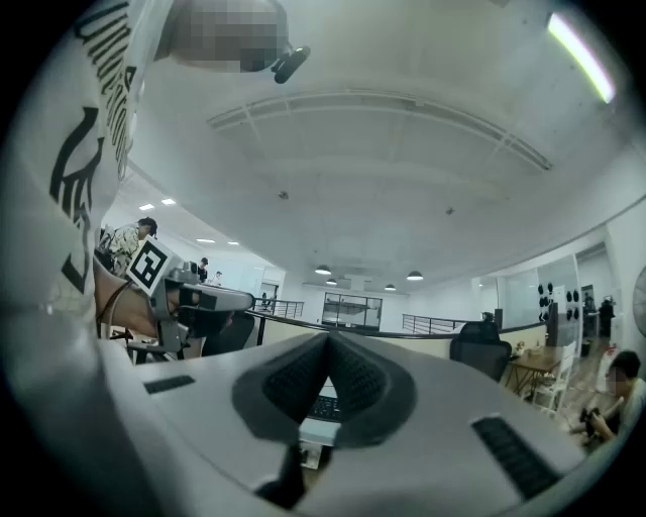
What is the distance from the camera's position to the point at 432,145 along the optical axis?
1824 mm

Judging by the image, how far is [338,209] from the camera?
12.091ft

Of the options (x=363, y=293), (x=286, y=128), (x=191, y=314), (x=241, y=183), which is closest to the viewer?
(x=191, y=314)

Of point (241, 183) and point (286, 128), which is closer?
point (286, 128)

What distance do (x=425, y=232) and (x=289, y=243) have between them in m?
4.12

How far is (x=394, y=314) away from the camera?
6.83 metres

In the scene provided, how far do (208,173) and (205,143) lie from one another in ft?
1.56

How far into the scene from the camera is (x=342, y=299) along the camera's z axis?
750.3 cm

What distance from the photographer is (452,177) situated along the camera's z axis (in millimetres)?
2208

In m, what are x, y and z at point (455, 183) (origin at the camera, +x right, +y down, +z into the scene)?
(2.529, -1.426, 2.301)

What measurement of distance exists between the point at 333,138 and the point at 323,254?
14.027 ft

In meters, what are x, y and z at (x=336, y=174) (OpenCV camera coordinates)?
(0.174, -1.583, 2.748)

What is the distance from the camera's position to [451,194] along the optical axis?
8.439 ft

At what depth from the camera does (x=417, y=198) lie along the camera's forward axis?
9.586ft

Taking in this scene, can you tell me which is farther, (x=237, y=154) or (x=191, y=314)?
(x=237, y=154)

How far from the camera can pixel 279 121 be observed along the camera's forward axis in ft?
5.99

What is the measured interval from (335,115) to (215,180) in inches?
86.65

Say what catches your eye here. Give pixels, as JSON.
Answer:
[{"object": "keyboard", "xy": [323, 407]}]
